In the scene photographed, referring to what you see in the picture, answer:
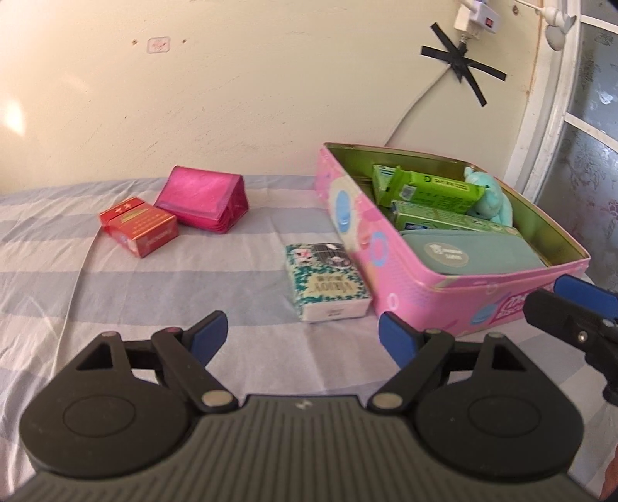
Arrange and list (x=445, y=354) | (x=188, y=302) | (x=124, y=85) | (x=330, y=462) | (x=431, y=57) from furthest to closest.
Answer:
1. (x=431, y=57)
2. (x=124, y=85)
3. (x=188, y=302)
4. (x=445, y=354)
5. (x=330, y=462)

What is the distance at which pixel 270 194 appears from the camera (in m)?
0.381

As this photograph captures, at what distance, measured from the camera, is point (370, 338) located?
204 mm

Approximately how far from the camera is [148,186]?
1.224 ft

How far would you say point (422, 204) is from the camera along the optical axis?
0.328 metres

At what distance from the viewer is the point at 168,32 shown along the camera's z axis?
0.281 meters

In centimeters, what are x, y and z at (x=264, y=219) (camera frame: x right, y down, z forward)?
(-4.1, -3.2, 32.3)

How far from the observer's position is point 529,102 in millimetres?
434

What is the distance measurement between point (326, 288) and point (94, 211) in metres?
0.314

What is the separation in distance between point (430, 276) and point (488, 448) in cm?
13.6

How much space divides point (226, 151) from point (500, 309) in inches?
16.04

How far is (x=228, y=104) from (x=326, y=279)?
30.4cm

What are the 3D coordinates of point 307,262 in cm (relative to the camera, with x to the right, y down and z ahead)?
(0.5, 1.1, 23.2)

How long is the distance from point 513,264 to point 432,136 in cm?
31.9

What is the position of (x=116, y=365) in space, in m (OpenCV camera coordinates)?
(-0.053, 0.033, 0.065)

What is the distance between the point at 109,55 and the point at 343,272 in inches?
16.82

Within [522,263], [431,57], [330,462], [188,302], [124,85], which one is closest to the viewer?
[330,462]

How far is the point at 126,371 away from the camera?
0.209 feet

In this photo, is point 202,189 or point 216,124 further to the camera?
point 216,124

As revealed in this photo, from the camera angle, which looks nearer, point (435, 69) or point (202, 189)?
point (202, 189)

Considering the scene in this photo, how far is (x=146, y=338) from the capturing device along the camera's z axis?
180 mm

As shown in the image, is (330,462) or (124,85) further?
(124,85)

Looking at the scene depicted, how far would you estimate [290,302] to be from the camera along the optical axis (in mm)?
226
